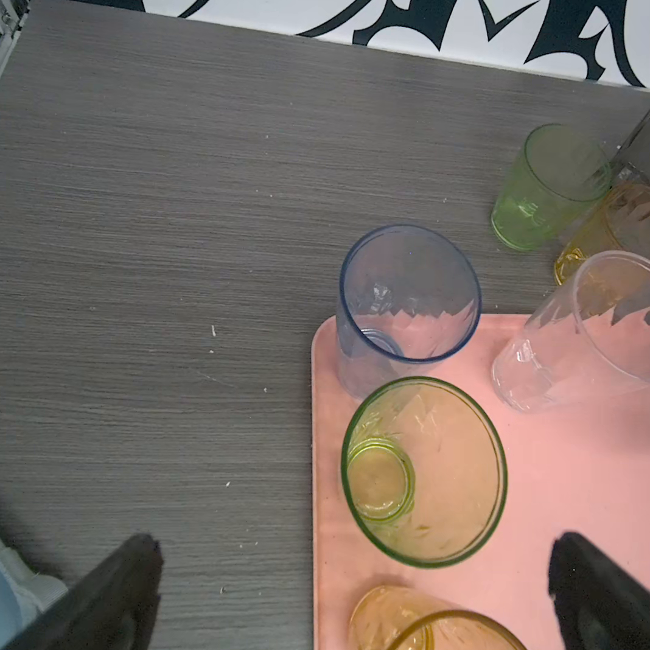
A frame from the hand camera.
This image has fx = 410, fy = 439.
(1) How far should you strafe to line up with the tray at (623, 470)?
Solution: Right 24.2 centimetres.
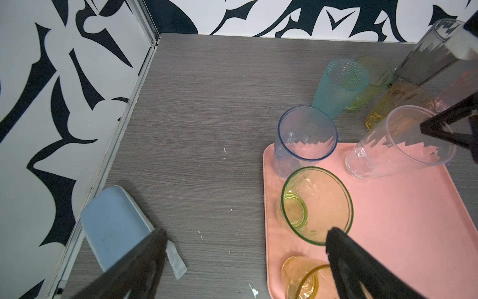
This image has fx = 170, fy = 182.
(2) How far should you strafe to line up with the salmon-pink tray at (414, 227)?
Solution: Right 32.0 centimetres.
